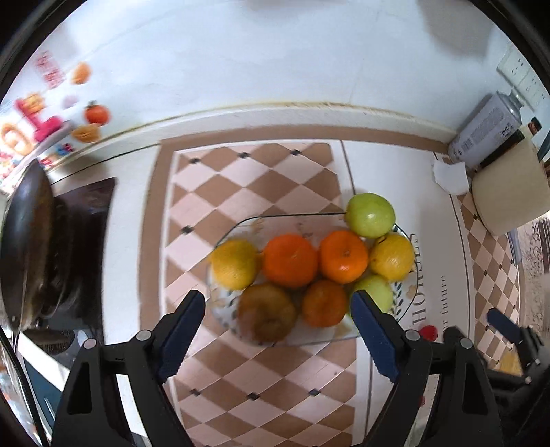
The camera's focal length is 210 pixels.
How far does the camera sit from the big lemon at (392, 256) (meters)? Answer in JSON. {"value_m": 0.212}
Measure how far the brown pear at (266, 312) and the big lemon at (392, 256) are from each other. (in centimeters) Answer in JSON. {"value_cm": 15.0}
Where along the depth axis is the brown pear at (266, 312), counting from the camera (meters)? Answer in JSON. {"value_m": 0.193}
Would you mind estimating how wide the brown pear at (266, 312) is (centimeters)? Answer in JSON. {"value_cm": 6.0}
